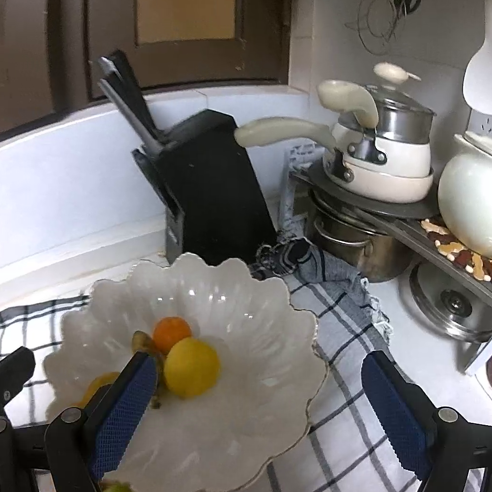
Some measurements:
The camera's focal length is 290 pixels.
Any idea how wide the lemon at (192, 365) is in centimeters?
5.4 cm.
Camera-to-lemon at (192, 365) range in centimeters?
26.6 cm.
